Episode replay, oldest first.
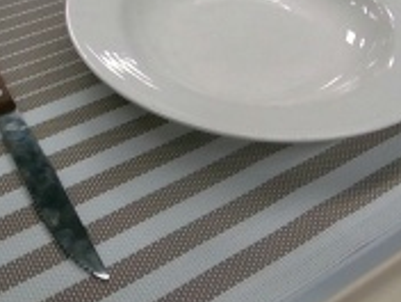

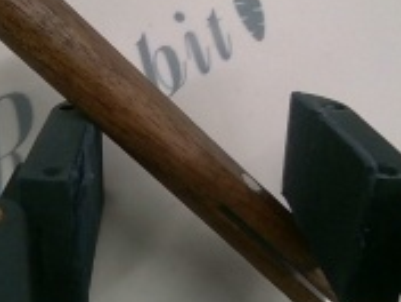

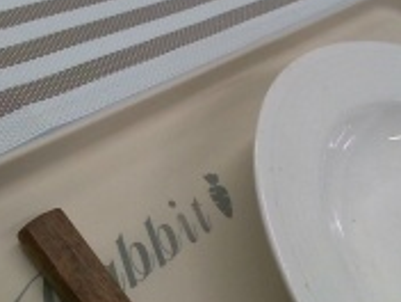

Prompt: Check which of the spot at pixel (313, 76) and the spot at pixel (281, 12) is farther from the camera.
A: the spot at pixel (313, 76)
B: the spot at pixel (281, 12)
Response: B

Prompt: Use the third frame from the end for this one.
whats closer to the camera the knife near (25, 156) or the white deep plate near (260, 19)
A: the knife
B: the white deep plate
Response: A

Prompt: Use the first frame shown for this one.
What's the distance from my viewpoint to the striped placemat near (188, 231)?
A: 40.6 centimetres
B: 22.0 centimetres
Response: B

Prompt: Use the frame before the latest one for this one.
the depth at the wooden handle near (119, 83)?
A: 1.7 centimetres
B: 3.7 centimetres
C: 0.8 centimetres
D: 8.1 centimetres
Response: D

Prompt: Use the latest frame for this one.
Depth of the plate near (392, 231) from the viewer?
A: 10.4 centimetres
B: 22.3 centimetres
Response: B

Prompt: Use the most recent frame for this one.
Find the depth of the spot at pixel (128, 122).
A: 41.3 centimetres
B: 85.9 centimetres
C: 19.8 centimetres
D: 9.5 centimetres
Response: C

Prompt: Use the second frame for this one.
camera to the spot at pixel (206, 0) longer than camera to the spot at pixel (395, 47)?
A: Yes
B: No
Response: B

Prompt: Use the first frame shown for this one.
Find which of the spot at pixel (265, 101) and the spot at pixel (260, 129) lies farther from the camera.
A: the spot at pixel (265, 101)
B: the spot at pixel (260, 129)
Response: A

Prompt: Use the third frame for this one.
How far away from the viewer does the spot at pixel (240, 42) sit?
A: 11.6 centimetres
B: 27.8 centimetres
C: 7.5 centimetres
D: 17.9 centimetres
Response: B

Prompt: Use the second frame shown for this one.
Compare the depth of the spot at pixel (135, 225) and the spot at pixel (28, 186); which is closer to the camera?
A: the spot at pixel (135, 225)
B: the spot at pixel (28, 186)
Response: B

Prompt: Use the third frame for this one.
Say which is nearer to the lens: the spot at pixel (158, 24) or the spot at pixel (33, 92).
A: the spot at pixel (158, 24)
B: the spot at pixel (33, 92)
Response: B

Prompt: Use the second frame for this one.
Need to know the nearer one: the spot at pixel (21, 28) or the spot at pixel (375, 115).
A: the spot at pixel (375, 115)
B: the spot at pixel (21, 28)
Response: B

